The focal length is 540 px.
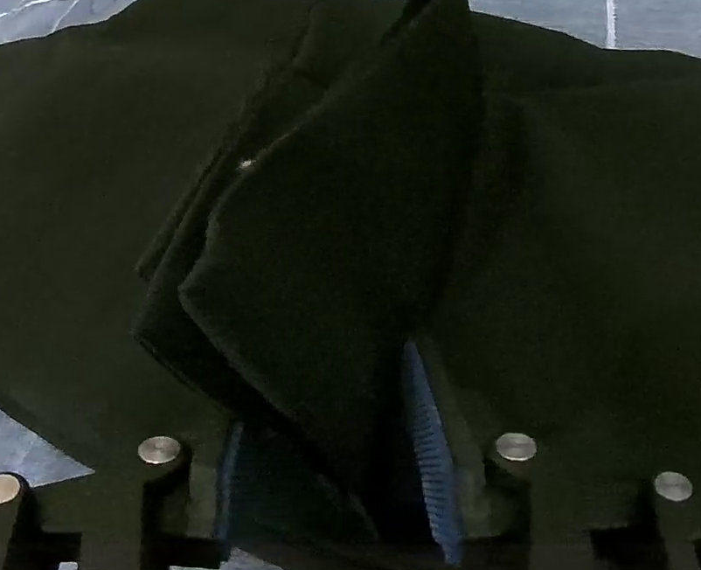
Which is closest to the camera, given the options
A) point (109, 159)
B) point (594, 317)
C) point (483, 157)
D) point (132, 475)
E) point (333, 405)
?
point (132, 475)

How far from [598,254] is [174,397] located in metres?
0.127

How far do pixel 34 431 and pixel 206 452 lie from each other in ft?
0.436

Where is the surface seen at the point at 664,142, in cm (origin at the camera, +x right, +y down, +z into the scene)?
(9.3, -3.9, 13.4)

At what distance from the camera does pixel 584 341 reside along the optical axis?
0.121 metres

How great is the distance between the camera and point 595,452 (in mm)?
109

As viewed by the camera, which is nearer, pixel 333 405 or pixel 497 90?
pixel 333 405

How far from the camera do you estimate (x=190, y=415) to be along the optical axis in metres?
0.152

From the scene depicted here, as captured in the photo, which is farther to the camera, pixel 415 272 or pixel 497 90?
pixel 497 90

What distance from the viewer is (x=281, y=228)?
8.9 centimetres

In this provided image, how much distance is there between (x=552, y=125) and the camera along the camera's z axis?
14.7 centimetres

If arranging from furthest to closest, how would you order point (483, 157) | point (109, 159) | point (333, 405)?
point (109, 159) > point (483, 157) > point (333, 405)

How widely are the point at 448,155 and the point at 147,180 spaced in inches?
4.89

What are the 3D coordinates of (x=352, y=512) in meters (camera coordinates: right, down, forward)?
(0.001, 0.054, 0.118)

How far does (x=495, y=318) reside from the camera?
0.426 ft

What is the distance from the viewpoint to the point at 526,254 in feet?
0.439

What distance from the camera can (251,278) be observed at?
86 millimetres

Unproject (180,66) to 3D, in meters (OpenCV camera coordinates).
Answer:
(-0.074, -0.093, 0.210)

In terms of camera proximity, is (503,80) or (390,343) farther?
(503,80)

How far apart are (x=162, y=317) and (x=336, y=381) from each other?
0.116 feet

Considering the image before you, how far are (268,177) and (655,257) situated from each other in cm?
9.9

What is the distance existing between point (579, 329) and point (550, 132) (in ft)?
0.198

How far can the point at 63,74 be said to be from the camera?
23.1cm
